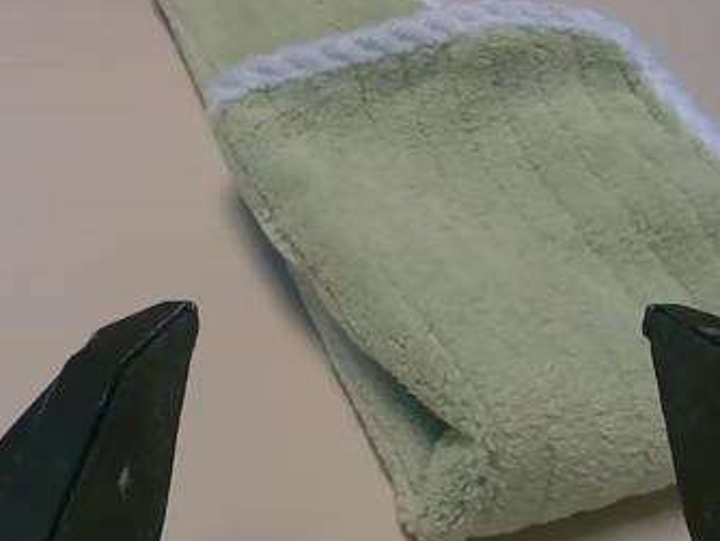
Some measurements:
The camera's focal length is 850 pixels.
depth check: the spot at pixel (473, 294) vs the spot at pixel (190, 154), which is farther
The spot at pixel (190, 154).
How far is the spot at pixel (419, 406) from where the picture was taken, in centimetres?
19.3 cm.
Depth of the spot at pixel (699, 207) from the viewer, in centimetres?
21.6 cm.
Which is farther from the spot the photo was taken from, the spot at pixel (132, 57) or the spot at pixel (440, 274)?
The spot at pixel (132, 57).
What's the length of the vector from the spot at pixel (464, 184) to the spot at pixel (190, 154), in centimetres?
8.7 cm.
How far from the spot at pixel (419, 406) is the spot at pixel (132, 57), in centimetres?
16.9 cm.
